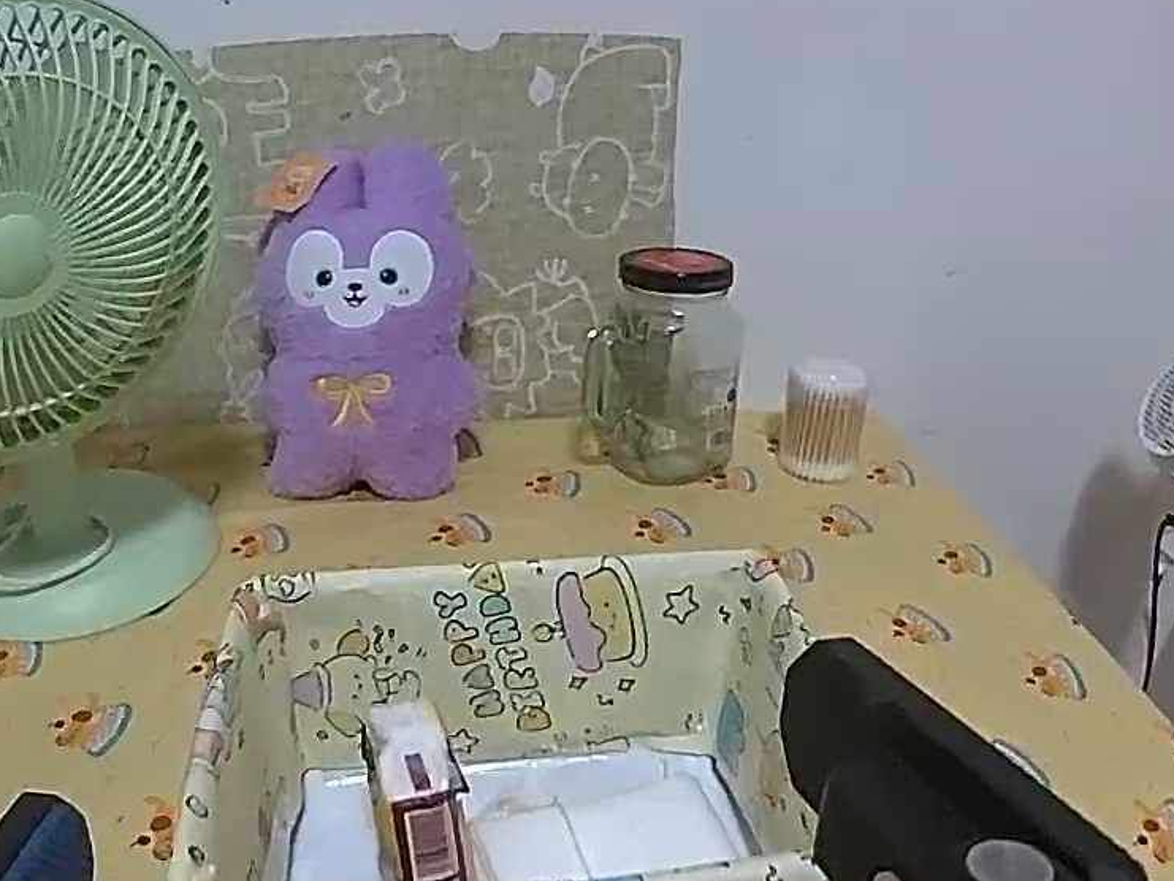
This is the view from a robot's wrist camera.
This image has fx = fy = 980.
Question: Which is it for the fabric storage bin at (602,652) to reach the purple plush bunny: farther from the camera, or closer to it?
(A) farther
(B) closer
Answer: A

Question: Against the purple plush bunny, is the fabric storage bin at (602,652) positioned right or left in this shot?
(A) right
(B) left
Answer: A

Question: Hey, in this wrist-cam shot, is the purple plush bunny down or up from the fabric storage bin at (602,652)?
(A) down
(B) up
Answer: B

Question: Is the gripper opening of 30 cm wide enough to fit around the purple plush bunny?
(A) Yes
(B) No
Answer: A

